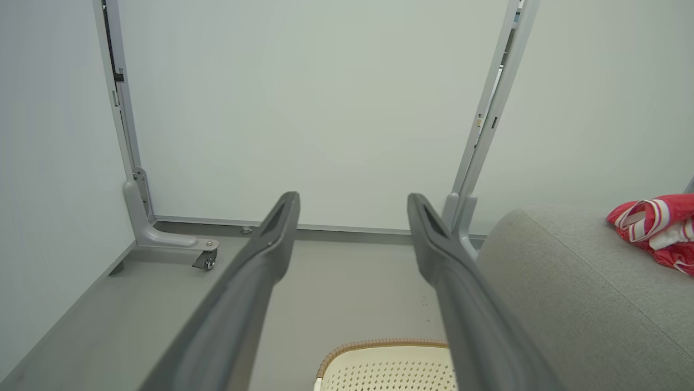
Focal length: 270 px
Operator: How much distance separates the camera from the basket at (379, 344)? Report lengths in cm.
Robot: That's 47.8 centimetres.
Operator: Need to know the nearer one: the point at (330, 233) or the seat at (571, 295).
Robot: Going with the seat at (571, 295).
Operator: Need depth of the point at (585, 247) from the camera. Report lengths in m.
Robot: The point at (585, 247) sits about 0.500 metres away.
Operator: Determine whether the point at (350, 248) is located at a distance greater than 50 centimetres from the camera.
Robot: Yep
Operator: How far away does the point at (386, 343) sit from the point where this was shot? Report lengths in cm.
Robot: 48.1 centimetres.
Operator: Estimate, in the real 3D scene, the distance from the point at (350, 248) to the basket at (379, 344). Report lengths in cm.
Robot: Estimated: 47.4 centimetres.
